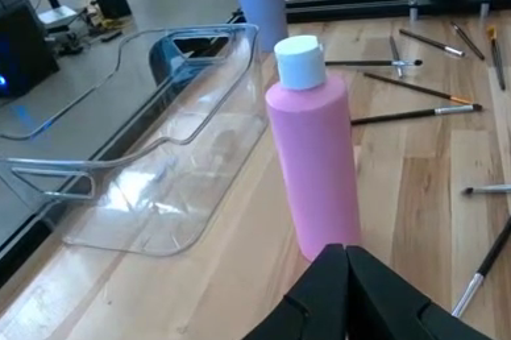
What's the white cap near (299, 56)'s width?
That'd be about 26mm.

